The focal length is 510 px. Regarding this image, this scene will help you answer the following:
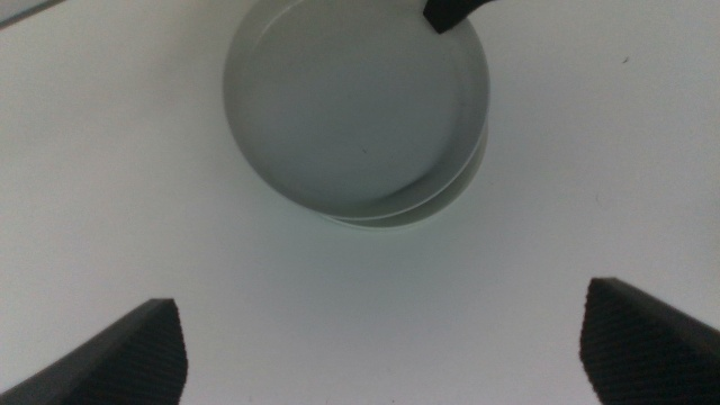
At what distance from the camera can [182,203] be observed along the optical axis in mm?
379

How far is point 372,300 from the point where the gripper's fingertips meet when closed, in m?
0.264

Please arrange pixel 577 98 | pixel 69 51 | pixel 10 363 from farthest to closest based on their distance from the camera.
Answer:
1. pixel 577 98
2. pixel 69 51
3. pixel 10 363

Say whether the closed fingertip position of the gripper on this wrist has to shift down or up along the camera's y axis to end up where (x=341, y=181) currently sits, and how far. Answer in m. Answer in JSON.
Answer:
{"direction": "up", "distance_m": 0.047}

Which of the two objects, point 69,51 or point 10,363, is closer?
point 10,363

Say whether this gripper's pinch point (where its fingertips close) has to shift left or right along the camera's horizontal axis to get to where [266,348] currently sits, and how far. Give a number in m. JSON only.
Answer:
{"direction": "left", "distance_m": 0.074}

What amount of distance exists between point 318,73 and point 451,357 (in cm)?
24.3

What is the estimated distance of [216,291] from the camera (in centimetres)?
36.6

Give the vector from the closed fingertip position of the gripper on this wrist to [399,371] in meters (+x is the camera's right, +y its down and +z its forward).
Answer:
(0.021, 0.092, 0.249)

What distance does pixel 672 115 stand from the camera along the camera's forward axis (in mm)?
451

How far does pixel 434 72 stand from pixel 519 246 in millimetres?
158

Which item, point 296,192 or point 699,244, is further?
point 699,244

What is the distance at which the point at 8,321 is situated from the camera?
13.49 inches

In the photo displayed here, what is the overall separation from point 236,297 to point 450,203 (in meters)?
0.176

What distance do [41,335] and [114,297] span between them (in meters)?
0.051

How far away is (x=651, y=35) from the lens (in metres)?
0.469

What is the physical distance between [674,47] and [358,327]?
38.4cm

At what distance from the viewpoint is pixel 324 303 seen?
37.4cm

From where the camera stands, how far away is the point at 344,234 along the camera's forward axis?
0.388 m

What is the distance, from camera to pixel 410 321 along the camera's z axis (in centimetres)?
37.8

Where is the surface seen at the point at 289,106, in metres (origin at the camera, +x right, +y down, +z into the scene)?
(-0.060, -0.078, 0.404)

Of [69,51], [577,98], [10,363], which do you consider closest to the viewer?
[10,363]

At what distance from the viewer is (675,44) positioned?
47.0 cm

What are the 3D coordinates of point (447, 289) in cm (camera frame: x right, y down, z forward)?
(6.2, 6.4, 38.8)

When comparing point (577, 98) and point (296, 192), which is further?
point (577, 98)

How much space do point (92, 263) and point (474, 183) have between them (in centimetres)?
29.0

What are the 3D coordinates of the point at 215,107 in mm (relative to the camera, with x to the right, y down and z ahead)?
(-118, -77, 401)
